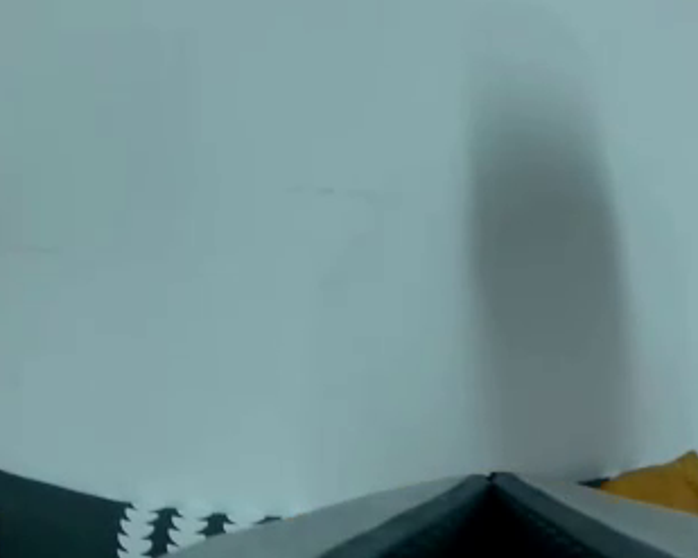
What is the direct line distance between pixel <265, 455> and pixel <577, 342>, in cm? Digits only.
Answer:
41.6
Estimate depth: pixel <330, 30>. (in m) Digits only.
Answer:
0.397
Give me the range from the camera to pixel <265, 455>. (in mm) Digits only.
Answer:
388
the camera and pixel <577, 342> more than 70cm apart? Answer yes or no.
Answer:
no
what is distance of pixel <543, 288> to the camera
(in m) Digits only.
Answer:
0.374
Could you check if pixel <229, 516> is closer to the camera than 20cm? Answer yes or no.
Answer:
no
